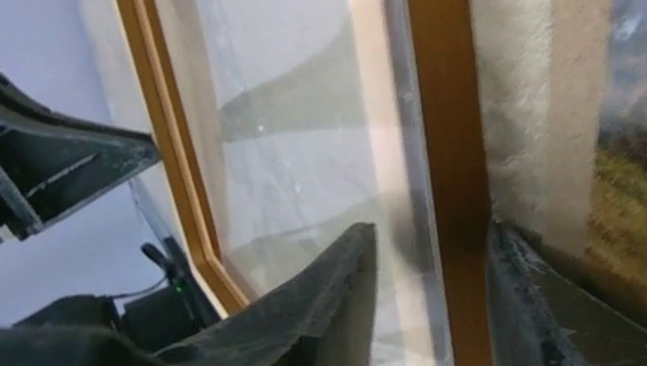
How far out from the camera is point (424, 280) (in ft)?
0.539

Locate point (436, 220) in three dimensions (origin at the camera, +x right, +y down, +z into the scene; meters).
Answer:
(0.025, 0.008, 0.144)

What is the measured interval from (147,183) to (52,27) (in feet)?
0.751

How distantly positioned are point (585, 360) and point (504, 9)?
0.233 feet

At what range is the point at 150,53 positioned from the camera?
16.85 inches

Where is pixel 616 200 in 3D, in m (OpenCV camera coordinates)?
(0.051, 0.003, 0.108)

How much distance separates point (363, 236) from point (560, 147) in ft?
0.139

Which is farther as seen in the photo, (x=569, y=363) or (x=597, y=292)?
(x=597, y=292)

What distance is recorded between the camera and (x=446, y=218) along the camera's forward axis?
0.475 feet

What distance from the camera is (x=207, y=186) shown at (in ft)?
1.491

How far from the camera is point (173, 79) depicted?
17.02 inches

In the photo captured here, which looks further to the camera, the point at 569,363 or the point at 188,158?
the point at 188,158

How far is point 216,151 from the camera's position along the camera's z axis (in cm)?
39.0

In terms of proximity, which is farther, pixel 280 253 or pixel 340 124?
pixel 280 253

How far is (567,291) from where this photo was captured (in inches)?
3.75

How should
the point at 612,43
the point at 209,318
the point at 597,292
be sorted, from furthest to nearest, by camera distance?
1. the point at 209,318
2. the point at 597,292
3. the point at 612,43

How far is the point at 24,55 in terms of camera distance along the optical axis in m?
0.812

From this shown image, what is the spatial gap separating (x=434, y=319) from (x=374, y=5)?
82mm

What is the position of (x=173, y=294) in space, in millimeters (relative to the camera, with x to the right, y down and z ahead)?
(-138, 103, 663)

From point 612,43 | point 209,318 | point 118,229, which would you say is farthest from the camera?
point 118,229

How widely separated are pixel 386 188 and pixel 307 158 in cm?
8.7

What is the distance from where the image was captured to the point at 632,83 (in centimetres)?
9.6

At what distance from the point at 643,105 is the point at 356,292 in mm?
54
